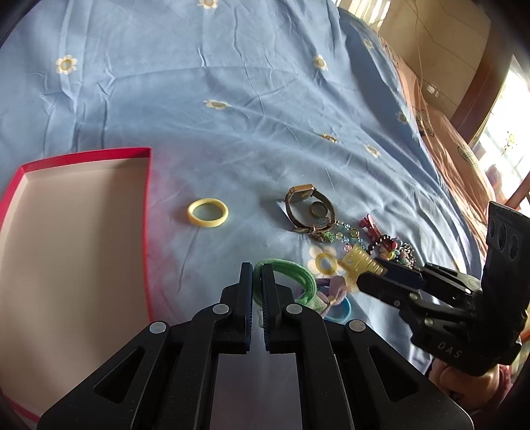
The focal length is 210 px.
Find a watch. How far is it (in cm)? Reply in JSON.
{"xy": [298, 193], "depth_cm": 22.6}
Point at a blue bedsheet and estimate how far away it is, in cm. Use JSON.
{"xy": [232, 90], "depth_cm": 33.9}
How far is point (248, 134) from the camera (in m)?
0.281
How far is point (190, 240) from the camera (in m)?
0.179
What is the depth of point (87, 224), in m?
0.152
